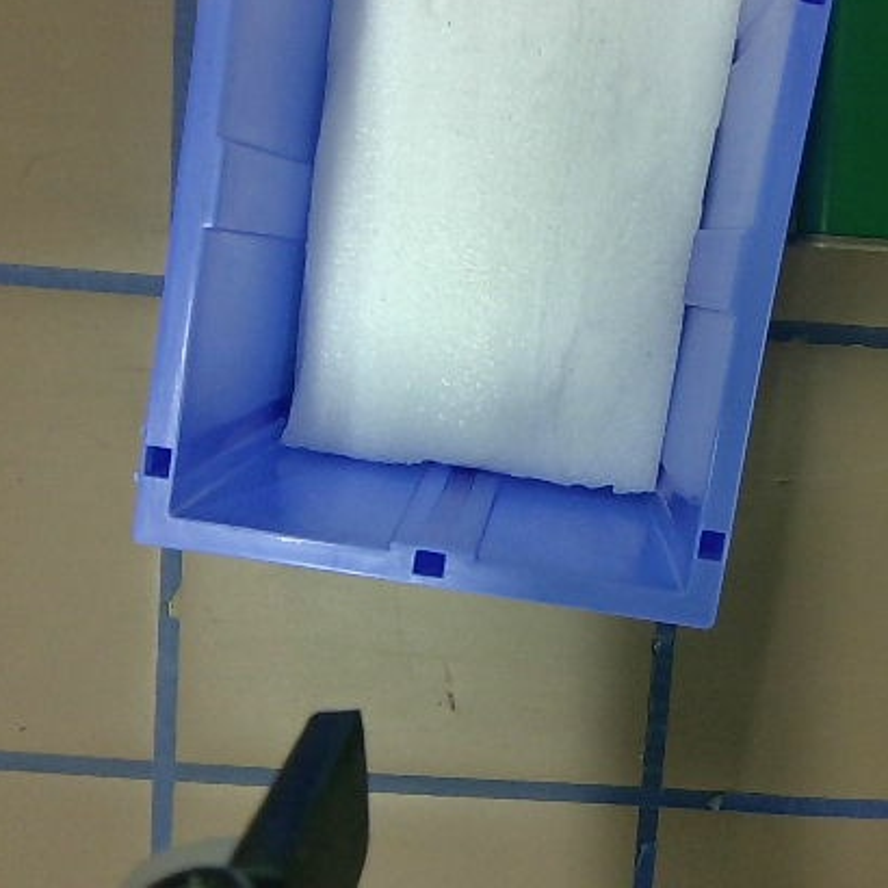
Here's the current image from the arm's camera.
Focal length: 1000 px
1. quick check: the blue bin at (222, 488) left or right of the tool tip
Left, no doubt.
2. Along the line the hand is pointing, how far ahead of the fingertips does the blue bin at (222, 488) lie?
21 cm.
